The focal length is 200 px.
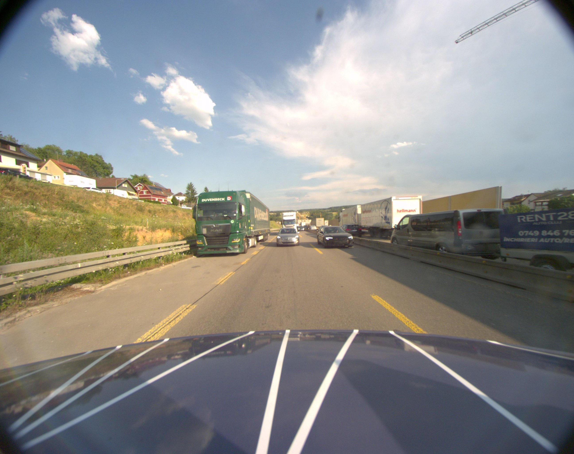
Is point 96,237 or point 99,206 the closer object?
point 96,237

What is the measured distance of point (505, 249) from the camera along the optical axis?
6.15 metres

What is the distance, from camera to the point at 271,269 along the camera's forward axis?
781 cm

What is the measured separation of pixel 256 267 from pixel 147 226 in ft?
48.7

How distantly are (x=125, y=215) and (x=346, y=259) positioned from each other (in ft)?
130

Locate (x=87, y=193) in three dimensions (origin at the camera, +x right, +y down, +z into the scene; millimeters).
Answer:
(-33177, -5852, 33332)

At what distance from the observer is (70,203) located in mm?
25686

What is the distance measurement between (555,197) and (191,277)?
108 m

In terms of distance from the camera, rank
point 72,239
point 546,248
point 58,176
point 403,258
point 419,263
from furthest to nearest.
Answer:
1. point 58,176
2. point 72,239
3. point 403,258
4. point 419,263
5. point 546,248

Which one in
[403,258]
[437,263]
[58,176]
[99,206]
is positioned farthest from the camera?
[58,176]

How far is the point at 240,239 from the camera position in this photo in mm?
10893

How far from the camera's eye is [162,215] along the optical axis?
4829cm

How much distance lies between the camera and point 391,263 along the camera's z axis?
8.22 meters

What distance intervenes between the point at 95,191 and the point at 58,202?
1676 cm

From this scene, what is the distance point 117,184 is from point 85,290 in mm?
78969

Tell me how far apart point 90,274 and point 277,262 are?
6.31m

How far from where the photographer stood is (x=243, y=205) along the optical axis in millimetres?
12289

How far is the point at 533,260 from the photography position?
5056 mm

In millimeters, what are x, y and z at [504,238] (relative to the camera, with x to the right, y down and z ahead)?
(6673, 277, 6206)

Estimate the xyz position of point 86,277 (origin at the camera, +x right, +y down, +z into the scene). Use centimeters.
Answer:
(-562, 134, 563)

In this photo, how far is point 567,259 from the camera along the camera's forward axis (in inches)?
175

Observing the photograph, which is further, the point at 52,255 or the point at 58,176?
the point at 58,176

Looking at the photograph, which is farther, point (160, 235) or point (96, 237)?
point (160, 235)
